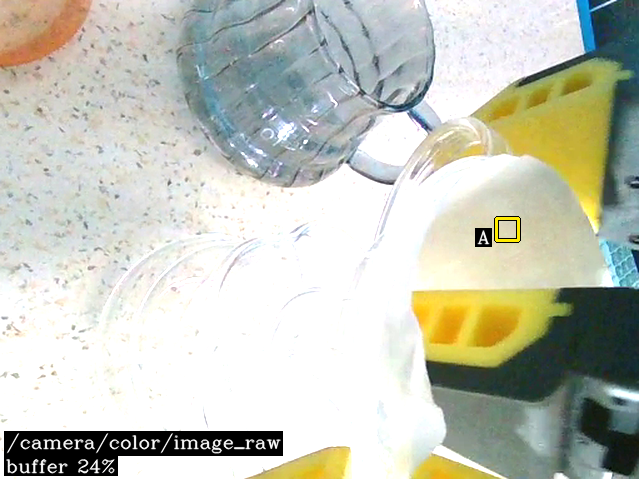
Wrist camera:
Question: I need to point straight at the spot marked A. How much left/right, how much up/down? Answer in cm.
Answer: right: 3.6 / up: 2.8

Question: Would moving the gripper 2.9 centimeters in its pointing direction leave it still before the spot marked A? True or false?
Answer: true

